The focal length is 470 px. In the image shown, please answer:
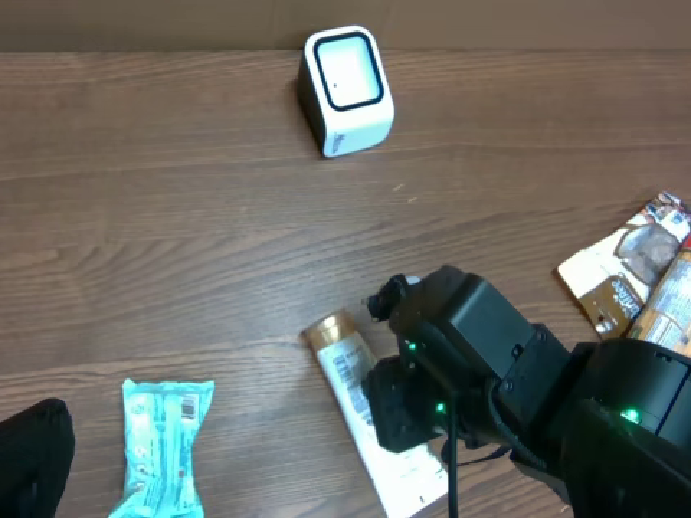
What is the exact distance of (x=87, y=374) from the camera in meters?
0.441

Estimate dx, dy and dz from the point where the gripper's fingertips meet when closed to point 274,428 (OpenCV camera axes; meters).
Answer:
(-0.065, 0.138, 0.374)

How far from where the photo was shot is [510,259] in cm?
59.9

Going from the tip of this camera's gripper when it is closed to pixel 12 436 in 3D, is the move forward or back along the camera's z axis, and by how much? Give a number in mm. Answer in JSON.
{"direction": "back", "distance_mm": 22}

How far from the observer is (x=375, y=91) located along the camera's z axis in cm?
54.3

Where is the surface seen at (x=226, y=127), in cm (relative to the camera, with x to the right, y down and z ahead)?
(-14.5, -16.1, 56.1)

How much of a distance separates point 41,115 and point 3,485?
1.853 ft

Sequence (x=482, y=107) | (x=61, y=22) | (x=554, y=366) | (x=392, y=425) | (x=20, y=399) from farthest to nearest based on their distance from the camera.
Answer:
(x=482, y=107), (x=61, y=22), (x=20, y=399), (x=392, y=425), (x=554, y=366)

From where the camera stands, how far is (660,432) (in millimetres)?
229

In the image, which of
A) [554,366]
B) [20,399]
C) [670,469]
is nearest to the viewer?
[670,469]

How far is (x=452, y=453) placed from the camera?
0.317 meters

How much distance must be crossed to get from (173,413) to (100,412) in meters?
0.076

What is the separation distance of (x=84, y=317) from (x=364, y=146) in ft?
1.234

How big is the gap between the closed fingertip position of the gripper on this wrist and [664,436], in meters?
0.212

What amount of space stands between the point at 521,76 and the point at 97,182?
598 mm

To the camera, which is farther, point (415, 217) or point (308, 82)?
point (415, 217)

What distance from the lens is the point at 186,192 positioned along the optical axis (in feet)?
1.717

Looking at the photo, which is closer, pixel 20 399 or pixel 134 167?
pixel 20 399

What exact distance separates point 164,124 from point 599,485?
1.852 ft

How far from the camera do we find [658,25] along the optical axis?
729 mm

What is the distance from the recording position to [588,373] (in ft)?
0.872

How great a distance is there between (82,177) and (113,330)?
0.581 ft

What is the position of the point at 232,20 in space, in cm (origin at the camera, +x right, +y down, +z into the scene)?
(-13.9, -29.2, 56.3)

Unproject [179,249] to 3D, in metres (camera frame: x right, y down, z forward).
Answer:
(-0.183, -0.010, 0.501)

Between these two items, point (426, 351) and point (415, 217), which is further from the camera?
point (415, 217)

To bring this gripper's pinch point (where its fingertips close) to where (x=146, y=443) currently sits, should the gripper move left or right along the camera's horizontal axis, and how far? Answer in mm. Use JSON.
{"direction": "left", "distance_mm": 176}

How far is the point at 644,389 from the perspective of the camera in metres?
0.239
